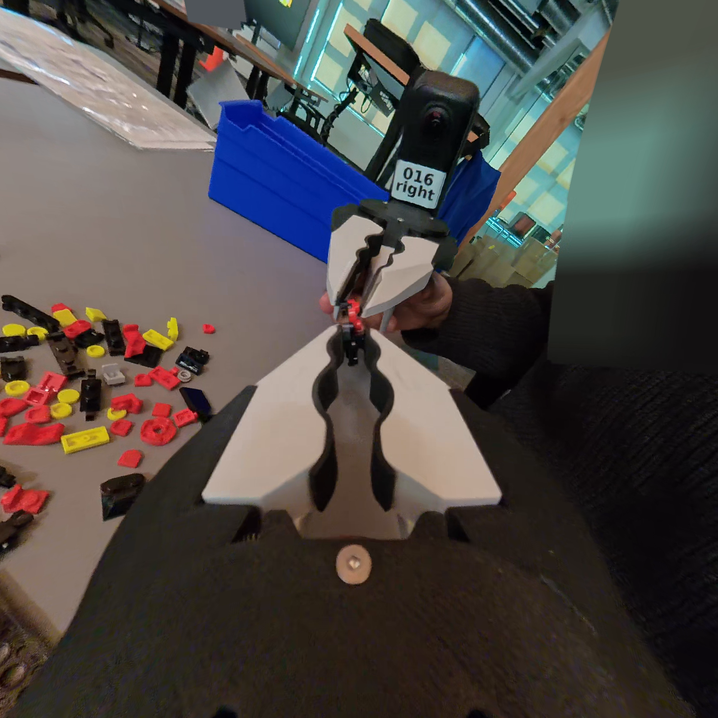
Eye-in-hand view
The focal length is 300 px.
the blue bin at (x=279, y=182) camera range: 37.0 centimeters
the spot at pixel (x=22, y=312) to the blue bin at (x=279, y=182) dist: 29.4 centimeters
the bench at (x=136, y=233) distance from viewpoint: 26.7 centimeters
the spot at pixel (x=518, y=508) depth (from camera): 6.3 centimeters
